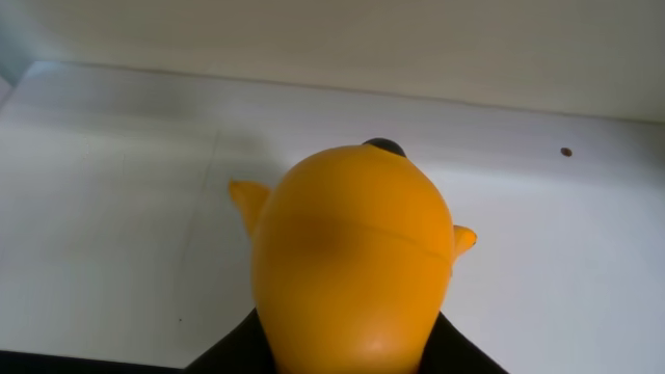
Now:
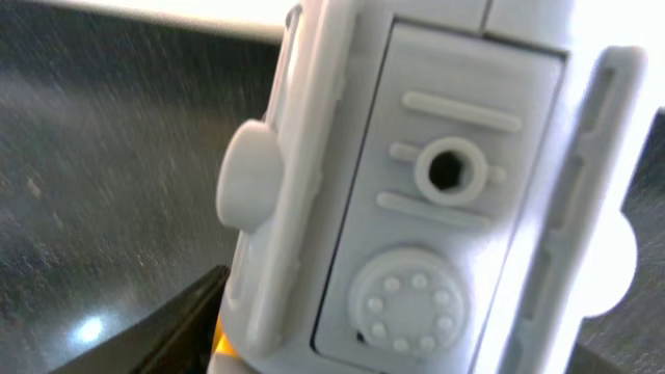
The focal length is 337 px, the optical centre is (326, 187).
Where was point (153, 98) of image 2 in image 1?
out of view
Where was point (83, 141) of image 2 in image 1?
out of view
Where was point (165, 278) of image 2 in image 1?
out of view
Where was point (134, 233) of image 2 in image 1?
out of view
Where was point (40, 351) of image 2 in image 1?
out of view
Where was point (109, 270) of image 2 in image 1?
out of view
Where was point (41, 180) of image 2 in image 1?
out of view
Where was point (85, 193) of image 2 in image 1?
out of view
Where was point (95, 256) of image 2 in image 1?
out of view
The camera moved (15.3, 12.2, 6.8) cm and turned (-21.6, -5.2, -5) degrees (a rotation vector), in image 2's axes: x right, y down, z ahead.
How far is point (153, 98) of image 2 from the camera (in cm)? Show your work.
Same point in image 1: out of view, so can't triangulate
Depth ≈ 21.8 cm
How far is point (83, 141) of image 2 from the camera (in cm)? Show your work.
Same point in image 1: out of view, so can't triangulate
Depth ≈ 21.5 cm
